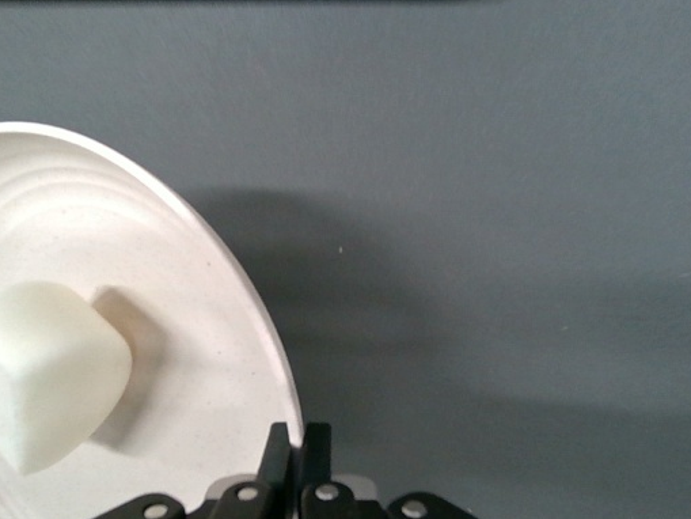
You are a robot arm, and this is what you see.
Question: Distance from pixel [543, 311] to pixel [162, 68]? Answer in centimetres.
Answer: 21.0 centimetres

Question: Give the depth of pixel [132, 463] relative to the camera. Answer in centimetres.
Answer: 17.6 centimetres

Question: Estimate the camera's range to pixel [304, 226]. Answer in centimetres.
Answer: 25.1 centimetres

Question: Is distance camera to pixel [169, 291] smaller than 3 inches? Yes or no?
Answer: No

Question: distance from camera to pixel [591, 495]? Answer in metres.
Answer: 0.260 metres

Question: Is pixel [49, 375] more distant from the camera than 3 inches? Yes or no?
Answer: Yes

